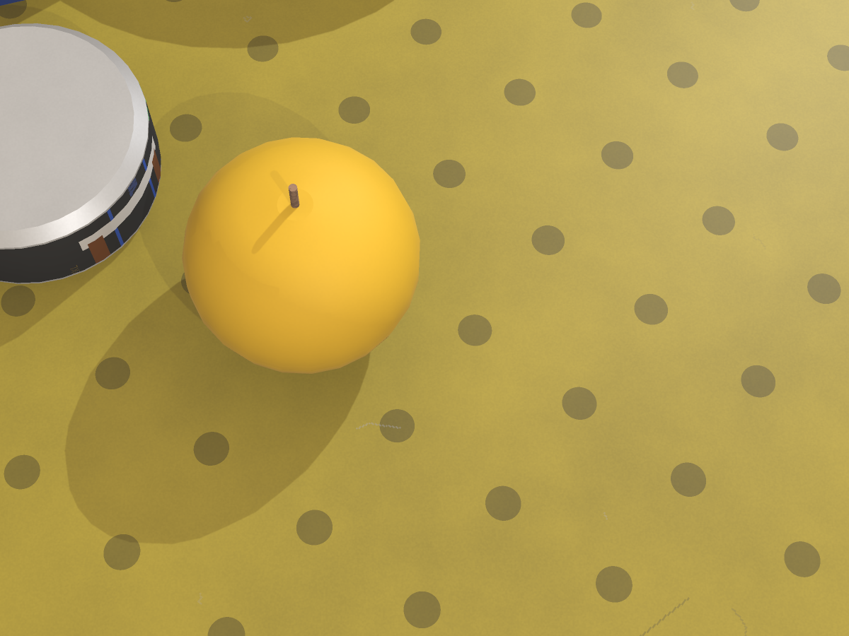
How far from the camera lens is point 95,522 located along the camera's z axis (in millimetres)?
434

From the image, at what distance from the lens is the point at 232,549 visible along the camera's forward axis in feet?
1.414

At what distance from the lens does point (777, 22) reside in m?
0.513

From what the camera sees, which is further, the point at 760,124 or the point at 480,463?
the point at 760,124

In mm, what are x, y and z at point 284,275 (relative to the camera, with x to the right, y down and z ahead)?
(-40, -12, 399)

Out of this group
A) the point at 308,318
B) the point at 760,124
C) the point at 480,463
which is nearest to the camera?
the point at 308,318

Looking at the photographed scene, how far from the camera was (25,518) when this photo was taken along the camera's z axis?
1.423ft

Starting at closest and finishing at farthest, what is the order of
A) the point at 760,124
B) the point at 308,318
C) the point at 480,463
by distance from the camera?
the point at 308,318
the point at 480,463
the point at 760,124

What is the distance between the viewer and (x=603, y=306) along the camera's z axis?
0.466 metres

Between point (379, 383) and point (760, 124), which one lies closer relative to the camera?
point (379, 383)

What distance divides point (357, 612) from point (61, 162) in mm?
171

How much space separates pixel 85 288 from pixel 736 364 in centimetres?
21.9

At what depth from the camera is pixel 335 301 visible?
0.403m

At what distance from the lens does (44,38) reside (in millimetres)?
463

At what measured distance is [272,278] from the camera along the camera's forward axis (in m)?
0.399

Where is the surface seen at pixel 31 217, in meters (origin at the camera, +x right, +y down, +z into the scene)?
(-0.124, -0.032, 0.436)

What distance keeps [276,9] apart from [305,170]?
126mm

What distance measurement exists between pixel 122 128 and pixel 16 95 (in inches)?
1.48

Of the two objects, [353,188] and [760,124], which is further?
[760,124]

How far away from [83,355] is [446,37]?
6.86 inches

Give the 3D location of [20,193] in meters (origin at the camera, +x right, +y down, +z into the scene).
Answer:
(-0.128, -0.039, 0.440)

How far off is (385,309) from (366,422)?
5.0 centimetres

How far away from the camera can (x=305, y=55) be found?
0.504 meters
